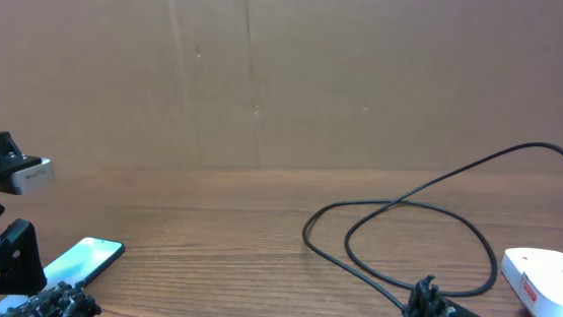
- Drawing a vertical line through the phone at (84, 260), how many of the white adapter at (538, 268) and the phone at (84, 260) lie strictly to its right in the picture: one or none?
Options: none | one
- one
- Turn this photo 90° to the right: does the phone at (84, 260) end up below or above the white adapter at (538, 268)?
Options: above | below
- above
